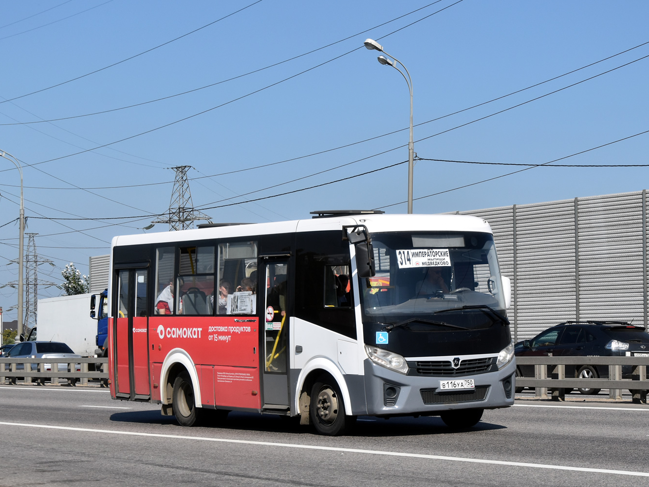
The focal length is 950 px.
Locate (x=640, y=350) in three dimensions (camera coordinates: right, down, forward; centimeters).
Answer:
(708, 239, 2126)

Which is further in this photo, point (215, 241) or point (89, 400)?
point (89, 400)

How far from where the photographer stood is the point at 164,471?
9472mm

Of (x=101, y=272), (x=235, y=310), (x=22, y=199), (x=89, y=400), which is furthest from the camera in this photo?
(x=101, y=272)

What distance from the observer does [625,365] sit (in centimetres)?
1772

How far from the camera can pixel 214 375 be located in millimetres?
13981

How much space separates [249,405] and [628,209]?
2154 cm

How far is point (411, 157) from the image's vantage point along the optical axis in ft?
88.5

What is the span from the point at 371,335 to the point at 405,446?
1394 mm

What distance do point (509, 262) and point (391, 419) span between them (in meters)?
21.5

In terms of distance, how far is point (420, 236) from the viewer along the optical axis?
12.1m

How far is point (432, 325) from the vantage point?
1160cm

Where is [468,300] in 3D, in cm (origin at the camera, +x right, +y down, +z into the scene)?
(181, 72, 1197)

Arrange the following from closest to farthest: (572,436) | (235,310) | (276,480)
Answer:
(276,480) → (572,436) → (235,310)

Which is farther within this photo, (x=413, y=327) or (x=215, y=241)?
(x=215, y=241)

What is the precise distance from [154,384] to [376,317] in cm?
515

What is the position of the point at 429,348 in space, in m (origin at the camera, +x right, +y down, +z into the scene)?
(1.28, 1.28, 11.57)

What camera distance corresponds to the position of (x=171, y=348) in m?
14.8

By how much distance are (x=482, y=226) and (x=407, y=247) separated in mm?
1387

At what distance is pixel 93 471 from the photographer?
958 centimetres

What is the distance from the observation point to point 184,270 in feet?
48.4

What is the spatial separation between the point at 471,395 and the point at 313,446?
213 centimetres

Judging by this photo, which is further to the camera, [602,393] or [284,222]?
[602,393]
